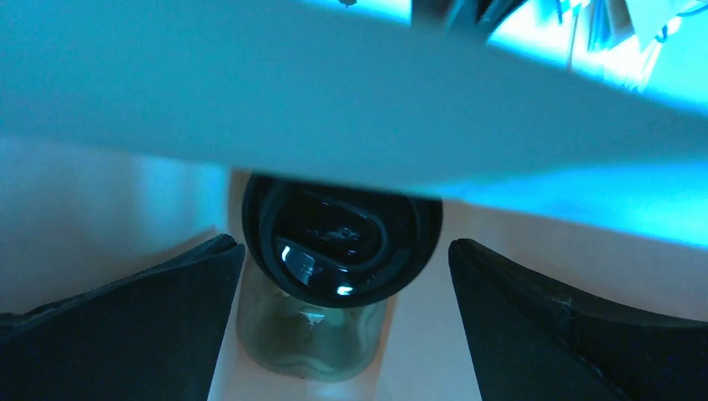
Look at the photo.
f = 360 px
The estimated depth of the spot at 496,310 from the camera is 11 cm.
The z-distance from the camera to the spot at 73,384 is 6 cm.
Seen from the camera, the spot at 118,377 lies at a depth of 7 cm.
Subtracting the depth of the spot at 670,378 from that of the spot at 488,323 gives 6 cm.
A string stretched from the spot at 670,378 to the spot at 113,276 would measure 29 cm.
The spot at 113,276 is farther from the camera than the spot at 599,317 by 18 cm.
